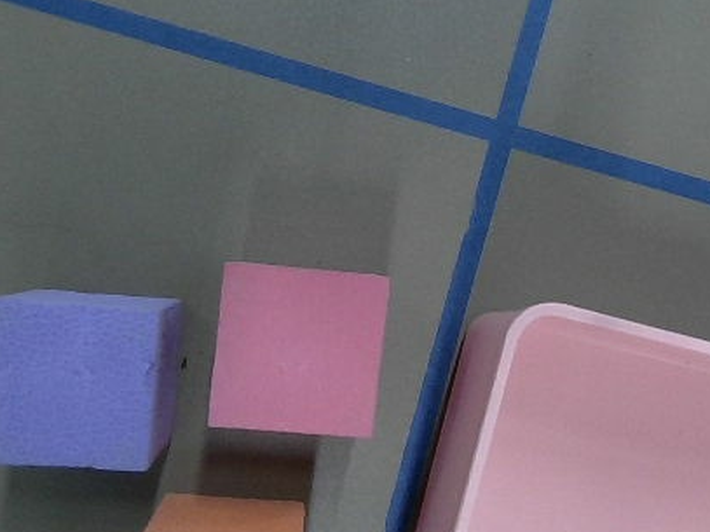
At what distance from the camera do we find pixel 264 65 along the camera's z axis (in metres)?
0.35

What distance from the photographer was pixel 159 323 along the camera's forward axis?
294 millimetres

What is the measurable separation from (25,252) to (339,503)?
17.3 cm

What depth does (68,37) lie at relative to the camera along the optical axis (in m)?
0.34

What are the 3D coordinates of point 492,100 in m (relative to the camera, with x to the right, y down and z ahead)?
(0.061, -0.073, 0.356)

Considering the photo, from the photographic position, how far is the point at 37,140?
0.34 meters

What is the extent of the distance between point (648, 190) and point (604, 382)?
0.09 meters

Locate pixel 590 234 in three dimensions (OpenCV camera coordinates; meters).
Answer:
(0.106, -0.014, 0.360)

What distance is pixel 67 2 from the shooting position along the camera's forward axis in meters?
0.34

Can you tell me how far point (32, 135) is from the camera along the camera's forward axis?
1.132ft

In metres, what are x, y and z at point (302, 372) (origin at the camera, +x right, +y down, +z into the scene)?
(-0.019, 0.039, 0.294)

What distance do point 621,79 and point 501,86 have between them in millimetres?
55

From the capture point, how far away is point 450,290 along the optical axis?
14.06 inches

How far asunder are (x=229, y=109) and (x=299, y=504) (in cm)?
17.5

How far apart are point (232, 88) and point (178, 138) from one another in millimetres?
32

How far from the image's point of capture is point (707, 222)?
36.3 centimetres

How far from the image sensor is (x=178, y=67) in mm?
348

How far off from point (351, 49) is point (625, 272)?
0.16m
